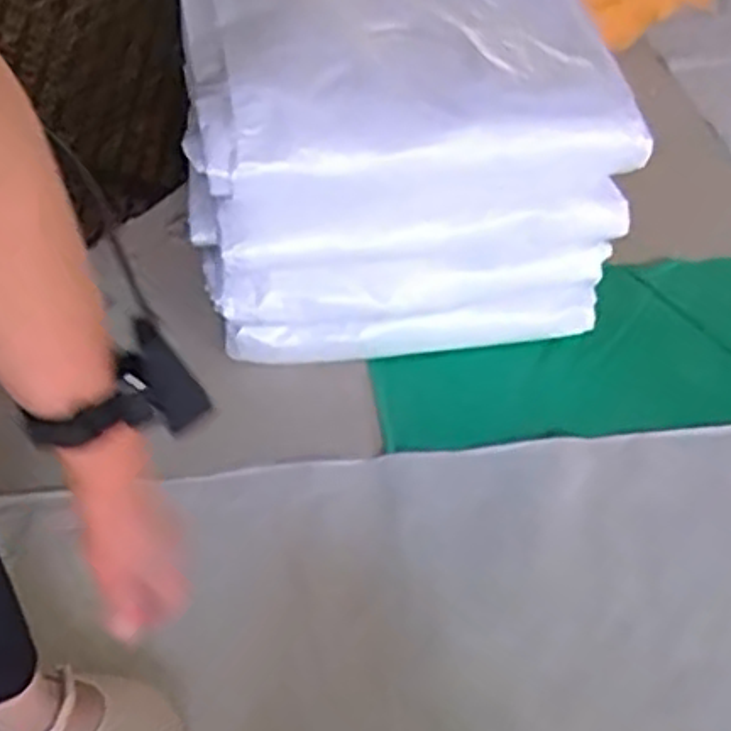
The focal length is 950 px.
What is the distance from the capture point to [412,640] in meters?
1.119

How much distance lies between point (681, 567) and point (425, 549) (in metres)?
0.317

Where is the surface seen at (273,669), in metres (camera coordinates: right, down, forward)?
(-0.105, 0.345, 1.075)

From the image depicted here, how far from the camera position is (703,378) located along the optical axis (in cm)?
144.8

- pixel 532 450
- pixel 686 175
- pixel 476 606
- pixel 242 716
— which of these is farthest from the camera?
pixel 686 175

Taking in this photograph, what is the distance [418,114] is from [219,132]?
255mm

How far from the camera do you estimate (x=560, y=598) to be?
45.89 inches

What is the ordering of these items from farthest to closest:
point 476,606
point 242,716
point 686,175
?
point 686,175 → point 476,606 → point 242,716

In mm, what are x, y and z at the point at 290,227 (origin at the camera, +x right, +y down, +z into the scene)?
(-99, -182, 1249)

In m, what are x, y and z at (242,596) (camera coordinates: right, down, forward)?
(-0.148, 0.278, 1.142)

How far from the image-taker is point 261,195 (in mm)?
1220

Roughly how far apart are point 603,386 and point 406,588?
489 millimetres

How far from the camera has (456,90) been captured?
128.7cm

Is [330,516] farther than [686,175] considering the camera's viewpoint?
No

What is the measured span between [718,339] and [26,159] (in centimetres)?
127.1

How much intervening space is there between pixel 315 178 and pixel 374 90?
0.137 meters

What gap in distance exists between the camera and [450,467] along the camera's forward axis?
1294mm

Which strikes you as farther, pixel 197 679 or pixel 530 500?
pixel 530 500

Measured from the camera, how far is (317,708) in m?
1.039

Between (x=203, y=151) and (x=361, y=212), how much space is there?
219mm

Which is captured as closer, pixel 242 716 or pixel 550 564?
pixel 242 716

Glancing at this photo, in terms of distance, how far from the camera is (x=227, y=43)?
1296 mm

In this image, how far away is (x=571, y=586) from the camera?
3.860 ft
